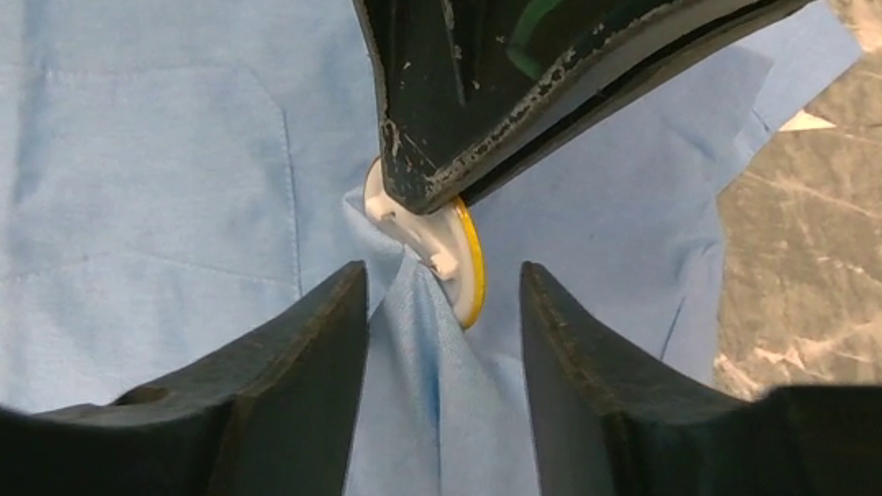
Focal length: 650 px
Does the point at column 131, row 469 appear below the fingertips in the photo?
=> Yes.
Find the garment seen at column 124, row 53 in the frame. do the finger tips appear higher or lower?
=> In the frame, the finger tips appear lower than the garment seen at column 124, row 53.
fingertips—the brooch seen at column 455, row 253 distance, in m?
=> Something like 0.019 meters.
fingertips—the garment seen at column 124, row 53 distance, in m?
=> Something like 0.169 meters.
